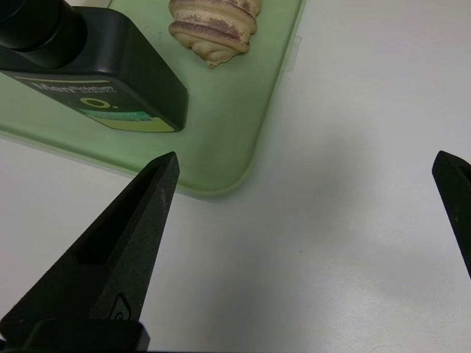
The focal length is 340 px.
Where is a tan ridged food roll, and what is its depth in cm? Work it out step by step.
Position in the image: (214, 13)
Edges: (169, 28), (256, 28)
Size in the image = 256 − 169 = 87 px
Actual size ≈ 6.2 cm
Distance from the camera = focal length × actual size ÷ size in the image = 340 × 6.2 ÷ 87 = 24.2 cm
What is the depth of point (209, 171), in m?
0.247
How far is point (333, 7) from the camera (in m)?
0.263
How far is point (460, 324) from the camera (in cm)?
22.0
